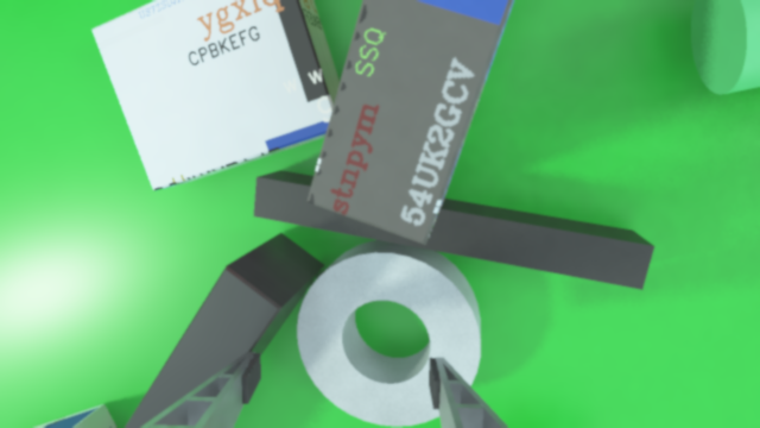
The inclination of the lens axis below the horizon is 74°.
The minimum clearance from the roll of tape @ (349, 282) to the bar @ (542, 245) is 4 mm.
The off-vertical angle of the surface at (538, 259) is 90°.
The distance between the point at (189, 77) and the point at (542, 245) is 129 mm.
